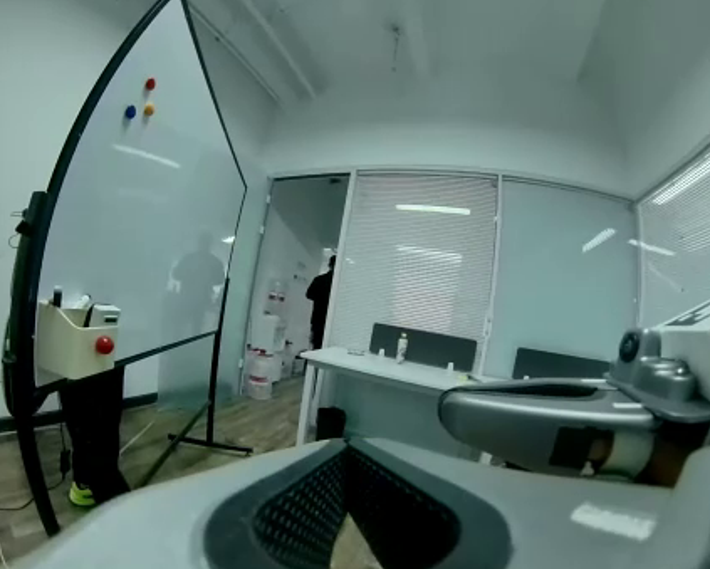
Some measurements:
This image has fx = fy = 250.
Seen from the camera, the spot at pixel <373, 398> lies at a depth of 6 feet.
The distance between the lens and the spot at pixel <175, 428> is 5 feet.
The spot at pixel <161, 203> is at a depth of 2 feet.
The z-distance from the camera to the spot at pixel <308, 408> is 5 feet.
Out of the spot at pixel <294, 109> and the spot at pixel <457, 94>, the one further from the camera is the spot at pixel <294, 109>.
From where the picture was taken, the spot at pixel <266, 99> is about 9 feet away.
